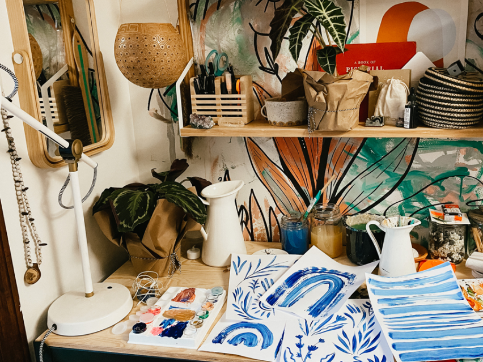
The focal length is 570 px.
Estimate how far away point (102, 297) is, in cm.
129.3
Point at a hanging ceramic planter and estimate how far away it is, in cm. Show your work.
Pixel: (149, 54)
Edges: (116, 37), (183, 70)
Size in pixels = √((183 - 116)² + (70 - 37)²) = 75 px
True size ≈ 16.9 cm
Depth = focal length × true size / size in pixels = 570 × 16.9 / 75 = 128.4 cm
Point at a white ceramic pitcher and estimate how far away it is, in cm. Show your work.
Pixel: (221, 224)
Edges: (220, 266), (224, 182)
Size in pixels = √((224 - 220)² + (266 - 182)²) = 84 px
True size ≈ 21.6 cm
Depth = focal length × true size / size in pixels = 570 × 21.6 / 84 = 146.6 cm
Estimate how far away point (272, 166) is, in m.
1.56
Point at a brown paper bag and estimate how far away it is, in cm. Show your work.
Pixel: (153, 238)
Edges: (104, 234), (193, 229)
Size in pixels = √((193 - 104)² + (234 - 229)²) = 89 px
True size ≈ 21.3 cm
Depth = focal length × true size / size in pixels = 570 × 21.3 / 89 = 136.4 cm
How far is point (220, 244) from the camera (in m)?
1.46
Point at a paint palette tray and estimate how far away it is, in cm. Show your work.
Pixel: (180, 319)
Edges: (129, 343), (225, 294)
Size in pixels = √((225 - 129)² + (343 - 294)²) = 108 px
True size ≈ 23.6 cm
Depth = focal length × true size / size in pixels = 570 × 23.6 / 108 = 124.6 cm
